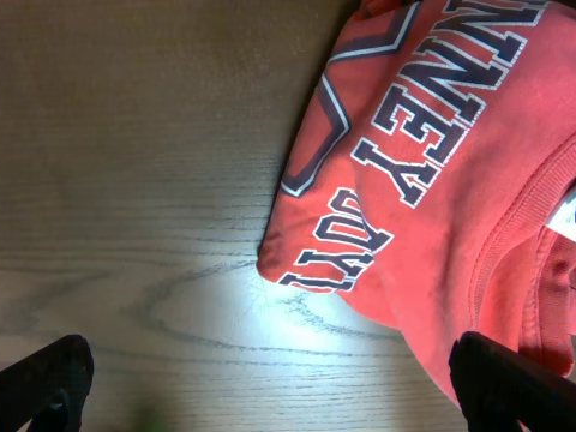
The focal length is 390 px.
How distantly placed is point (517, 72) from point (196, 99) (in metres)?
0.169

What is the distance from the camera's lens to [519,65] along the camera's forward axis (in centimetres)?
17.4

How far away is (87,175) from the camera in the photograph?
0.247 meters

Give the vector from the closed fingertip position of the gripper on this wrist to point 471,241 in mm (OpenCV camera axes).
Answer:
(96, -21, 103)

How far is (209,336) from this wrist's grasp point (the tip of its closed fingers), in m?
0.207

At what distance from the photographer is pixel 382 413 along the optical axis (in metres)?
0.314

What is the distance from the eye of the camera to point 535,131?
17.9 centimetres

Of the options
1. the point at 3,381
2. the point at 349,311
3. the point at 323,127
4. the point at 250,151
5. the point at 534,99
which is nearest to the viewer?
the point at 3,381

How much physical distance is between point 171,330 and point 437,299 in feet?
0.608

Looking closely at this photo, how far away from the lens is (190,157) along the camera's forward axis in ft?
0.807

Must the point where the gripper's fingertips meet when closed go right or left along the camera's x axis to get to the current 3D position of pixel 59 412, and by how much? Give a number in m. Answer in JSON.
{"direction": "left", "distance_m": 0.044}

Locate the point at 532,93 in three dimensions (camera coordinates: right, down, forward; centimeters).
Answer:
(10.7, -5.4, 17.5)

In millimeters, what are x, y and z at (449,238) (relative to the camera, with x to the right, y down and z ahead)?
(83, 12, 205)

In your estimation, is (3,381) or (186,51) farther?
(186,51)

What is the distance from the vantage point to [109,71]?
0.228 m

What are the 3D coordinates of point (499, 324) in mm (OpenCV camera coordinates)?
(117, 60, 218)

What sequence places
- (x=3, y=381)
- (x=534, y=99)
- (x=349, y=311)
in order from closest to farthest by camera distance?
(x=3, y=381) < (x=534, y=99) < (x=349, y=311)

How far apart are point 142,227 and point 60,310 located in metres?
0.092

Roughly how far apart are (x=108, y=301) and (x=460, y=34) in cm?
27.1

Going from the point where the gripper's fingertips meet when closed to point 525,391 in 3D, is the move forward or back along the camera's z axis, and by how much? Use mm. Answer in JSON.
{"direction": "back", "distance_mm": 24}

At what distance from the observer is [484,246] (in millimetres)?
197

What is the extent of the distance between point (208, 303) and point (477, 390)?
0.217m

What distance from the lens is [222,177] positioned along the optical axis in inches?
9.87

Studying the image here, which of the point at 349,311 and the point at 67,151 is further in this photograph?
the point at 349,311

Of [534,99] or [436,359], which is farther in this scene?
[436,359]

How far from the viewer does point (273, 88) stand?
23.5 cm

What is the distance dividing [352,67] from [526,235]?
12.3 centimetres
